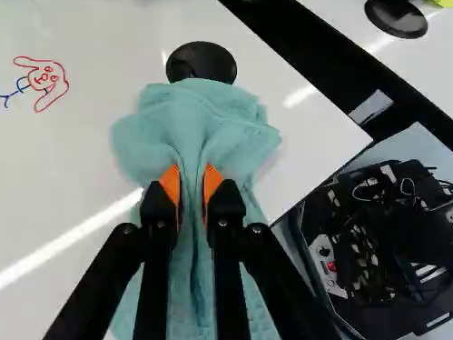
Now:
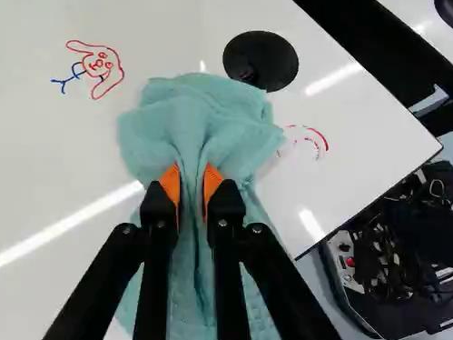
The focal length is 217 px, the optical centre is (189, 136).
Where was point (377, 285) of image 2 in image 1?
[359, 288]
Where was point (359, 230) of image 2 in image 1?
[336, 233]
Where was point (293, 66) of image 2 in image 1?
[232, 73]
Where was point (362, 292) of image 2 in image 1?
[346, 297]
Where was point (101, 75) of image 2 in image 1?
[45, 89]
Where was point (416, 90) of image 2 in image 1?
[353, 90]
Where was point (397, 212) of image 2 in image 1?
[371, 212]
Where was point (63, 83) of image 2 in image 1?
[6, 97]
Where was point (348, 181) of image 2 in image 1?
[282, 177]
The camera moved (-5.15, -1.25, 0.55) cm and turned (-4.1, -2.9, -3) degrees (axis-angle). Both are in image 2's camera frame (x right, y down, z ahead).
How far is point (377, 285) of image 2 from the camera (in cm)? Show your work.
Same point in image 1: (359, 288)
Lens distortion: too large to triangulate
Estimated depth ≈ 68.2 cm
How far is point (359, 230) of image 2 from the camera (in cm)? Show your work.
Same point in image 1: (336, 233)
Lens distortion: small
Corrected for the turn = (336, 233) rotated by (4.1, 2.9, 3) degrees = (343, 226)
Disparity in x = 343 - 359 = -16 px
Pixels from centre = 343 - 189 = 154 px
Depth = (focal length · move right - pixels from centre · move ahead) / disparity = (217 · (-5.15) - 154 · 0.55) / (-16) = (-1117.55 - 84.7) / (-16) = -1202.25 / (-16) = 75.1 cm
